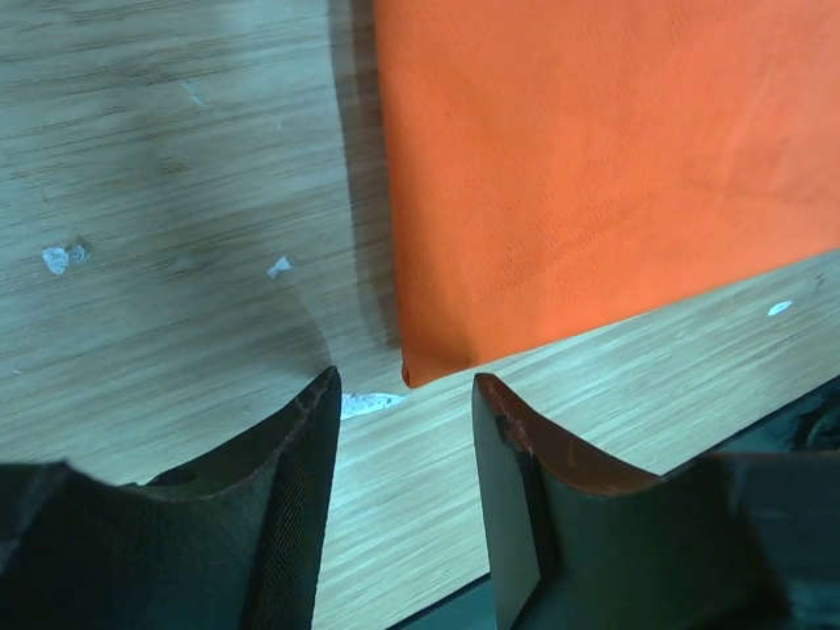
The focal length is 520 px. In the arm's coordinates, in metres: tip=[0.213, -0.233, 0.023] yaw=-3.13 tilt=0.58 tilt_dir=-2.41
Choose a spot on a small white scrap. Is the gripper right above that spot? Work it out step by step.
Small white scrap: pixel (355, 403)
Where the gripper would land: (397, 365)
Error right in the picture ≈ -0.012 m
Error up in the picture ≈ -0.015 m
Picture right, in the arm's axes = (cos(yaw), sin(yaw)) = (cos(-3.13), sin(-3.13)) = (-1.000, -0.012)
Picture up, in the arm's axes = (-sin(yaw), cos(yaw)) = (0.012, -1.000)
Move = error right × picture right + error up × picture up = -0.012 × (-1.000, -0.012) + (-0.015) × (0.012, -1.000) = (0.012, 0.015) m
Goal = tip + move = (0.213, -0.233) + (0.012, 0.015) = (0.225, -0.218) m
Distance to move = √(0.012² + 0.015²) = 0.019 m
Lined up (within 0.02 m)? 0.019 < 0.02, so yes
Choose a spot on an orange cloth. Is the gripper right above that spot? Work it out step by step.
Orange cloth: pixel (605, 160)
Where the gripper would land: (397, 365)
Error right in the picture ≈ 0.065 m
Error up in the picture ≈ 0.055 m
Picture right, in the arm's axes = (cos(yaw), sin(yaw)) = (cos(-3.13), sin(-3.13)) = (-1.000, -0.012)
Picture up, in the arm's axes = (-sin(yaw), cos(yaw)) = (0.012, -1.000)
Move = error right × picture right + error up × picture up = 0.065 × (-1.000, -0.012) + 0.055 × (0.012, -1.000) = (-0.064, -0.056) m
Goal = tip + move = (0.213, -0.233) + (-0.064, -0.056) = (0.149, -0.289) m
Distance to move = √((-0.064)² + (-0.056)²) = 0.085 m
Lined up (within 0.02 m)? 0.085 ≥ 0.02, so no
